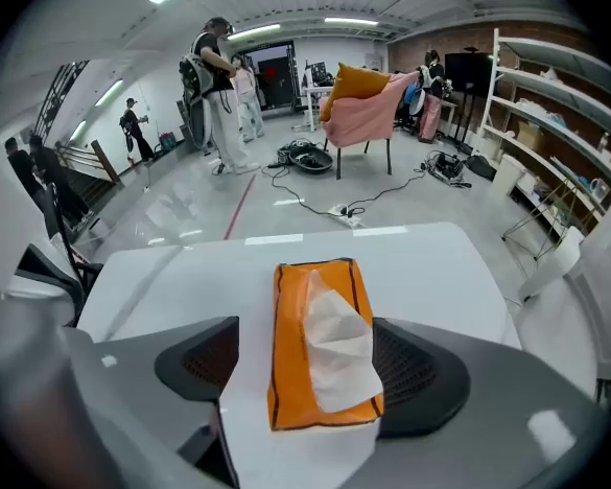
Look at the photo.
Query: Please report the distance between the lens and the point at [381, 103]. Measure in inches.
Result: around 32.1 inches
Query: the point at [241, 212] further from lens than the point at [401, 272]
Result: yes
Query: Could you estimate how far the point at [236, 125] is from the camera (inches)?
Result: around 46.0 inches
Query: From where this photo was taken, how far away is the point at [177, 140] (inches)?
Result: around 114.4 inches
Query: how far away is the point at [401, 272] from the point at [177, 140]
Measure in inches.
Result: around 201.5 inches
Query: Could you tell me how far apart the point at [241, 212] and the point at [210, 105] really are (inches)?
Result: around 39.1 inches
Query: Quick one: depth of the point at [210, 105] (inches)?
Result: around 36.5 inches
